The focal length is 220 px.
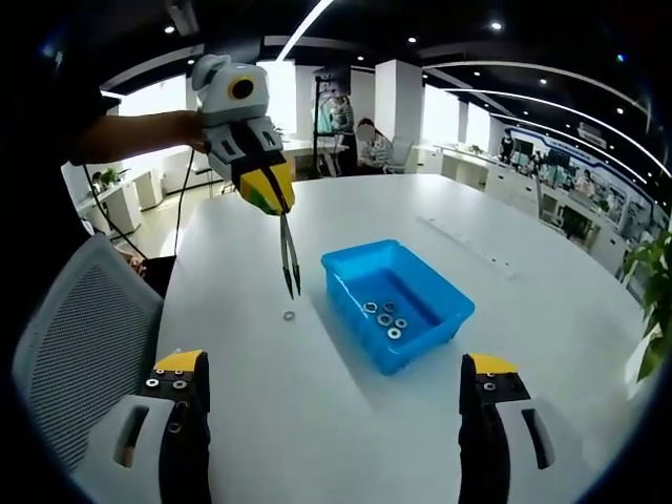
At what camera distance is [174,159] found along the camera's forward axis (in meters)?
3.03

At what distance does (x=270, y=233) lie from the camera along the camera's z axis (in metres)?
0.46

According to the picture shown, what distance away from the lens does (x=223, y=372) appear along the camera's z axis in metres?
0.19

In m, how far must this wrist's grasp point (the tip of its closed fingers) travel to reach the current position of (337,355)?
0.10

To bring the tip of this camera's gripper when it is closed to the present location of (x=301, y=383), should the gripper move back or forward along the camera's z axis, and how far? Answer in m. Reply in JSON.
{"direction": "forward", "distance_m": 0.066}

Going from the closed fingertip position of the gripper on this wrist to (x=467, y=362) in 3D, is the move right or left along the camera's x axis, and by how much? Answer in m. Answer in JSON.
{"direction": "right", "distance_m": 0.066}

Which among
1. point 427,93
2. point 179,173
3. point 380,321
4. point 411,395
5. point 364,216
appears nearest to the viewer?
point 411,395

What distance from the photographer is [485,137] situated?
4369mm

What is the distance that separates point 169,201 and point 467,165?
199.86 inches

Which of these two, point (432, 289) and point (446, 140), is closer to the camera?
point (432, 289)

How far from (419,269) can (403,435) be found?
0.678 ft

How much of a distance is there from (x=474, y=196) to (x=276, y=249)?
2.685 feet

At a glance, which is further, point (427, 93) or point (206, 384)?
point (427, 93)

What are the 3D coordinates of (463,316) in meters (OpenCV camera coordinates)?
(0.130, 0.062, 0.197)

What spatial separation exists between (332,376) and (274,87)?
172.56 inches

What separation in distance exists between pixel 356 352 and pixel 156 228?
3.11 metres

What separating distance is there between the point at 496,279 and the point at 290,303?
1.159 ft

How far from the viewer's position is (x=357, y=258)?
0.31 metres

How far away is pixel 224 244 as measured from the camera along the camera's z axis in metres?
0.42

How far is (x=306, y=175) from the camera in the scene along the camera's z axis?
2715 mm

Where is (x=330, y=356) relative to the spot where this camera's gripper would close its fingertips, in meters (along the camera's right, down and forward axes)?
(-0.012, 0.045, 0.095)

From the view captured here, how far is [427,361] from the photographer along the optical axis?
21.0 centimetres

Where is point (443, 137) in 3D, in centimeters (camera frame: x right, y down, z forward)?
(246.7, -278.1, 418.7)

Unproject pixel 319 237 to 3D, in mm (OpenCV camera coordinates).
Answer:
(-35, -38, 442)

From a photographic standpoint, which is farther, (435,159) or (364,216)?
(435,159)

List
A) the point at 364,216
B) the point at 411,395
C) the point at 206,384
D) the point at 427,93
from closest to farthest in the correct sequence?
the point at 206,384 < the point at 411,395 < the point at 364,216 < the point at 427,93

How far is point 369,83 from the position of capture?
11.374 feet
